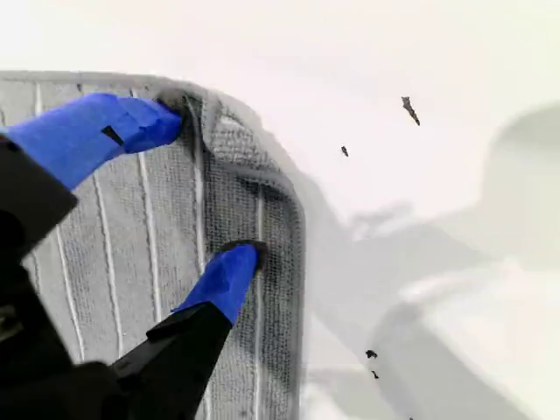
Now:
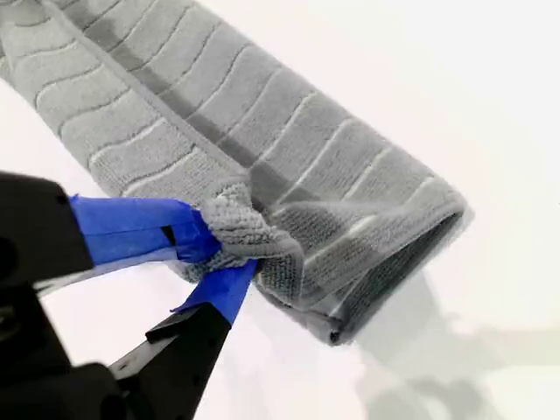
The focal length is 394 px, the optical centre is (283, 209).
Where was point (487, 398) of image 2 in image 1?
out of view
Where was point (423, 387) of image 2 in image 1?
out of view
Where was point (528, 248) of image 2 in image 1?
[362, 378]
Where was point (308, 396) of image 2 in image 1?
out of view
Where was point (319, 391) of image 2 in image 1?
out of view
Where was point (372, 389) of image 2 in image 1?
out of view
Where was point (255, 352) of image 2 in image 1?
out of view
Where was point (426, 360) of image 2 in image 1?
out of view
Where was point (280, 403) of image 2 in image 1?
out of view
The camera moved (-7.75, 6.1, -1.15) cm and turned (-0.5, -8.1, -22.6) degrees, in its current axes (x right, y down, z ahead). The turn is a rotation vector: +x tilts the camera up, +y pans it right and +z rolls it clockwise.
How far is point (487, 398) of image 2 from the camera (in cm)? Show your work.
In image 1: out of view, so can't triangulate
Depth ~ 17.9 cm
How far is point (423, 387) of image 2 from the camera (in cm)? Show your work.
In image 1: out of view, so can't triangulate
Depth ~ 19.7 cm
